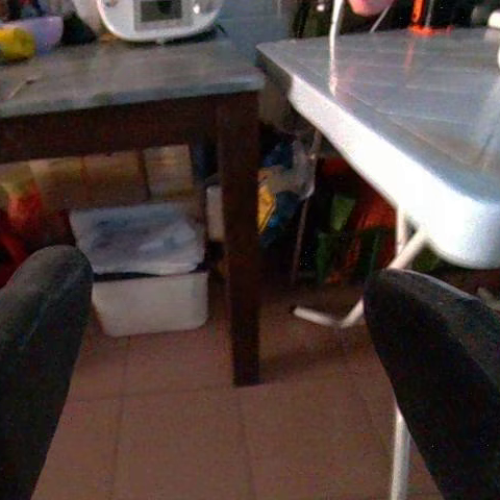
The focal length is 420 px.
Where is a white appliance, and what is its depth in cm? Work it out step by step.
Position in the image: (158, 21)
Opposite edges: (103, 21), (214, 21)
Size in the image = 214 - 103 = 111 px
True size ≈ 23.9 cm
Distance from the camera = focal length * true size / size in the image = 420 * 23.9 / 111 = 90.4 cm
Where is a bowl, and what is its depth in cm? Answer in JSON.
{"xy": [45, 28], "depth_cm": 98.7}
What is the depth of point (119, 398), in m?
1.03
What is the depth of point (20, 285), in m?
0.08
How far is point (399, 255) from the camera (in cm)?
70.7
